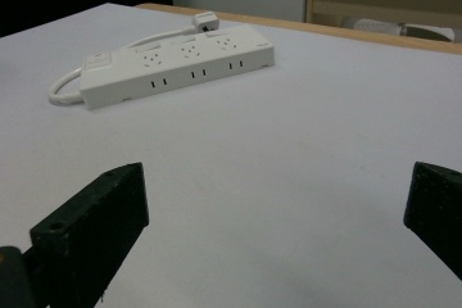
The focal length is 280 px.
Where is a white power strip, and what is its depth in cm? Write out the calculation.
Pixel: (126, 73)
Edges: (80, 84), (267, 40)
Span in pixels = √((267 − 80)² + (84 − 40)²) = 192 px
Actual span ≈ 20.8 cm
Depth = focal length × actual span ÷ span in pixels = 280 × 20.8 ÷ 192 = 30.3 cm
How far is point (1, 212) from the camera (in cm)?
19.3
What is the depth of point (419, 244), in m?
0.157
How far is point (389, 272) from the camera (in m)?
0.146
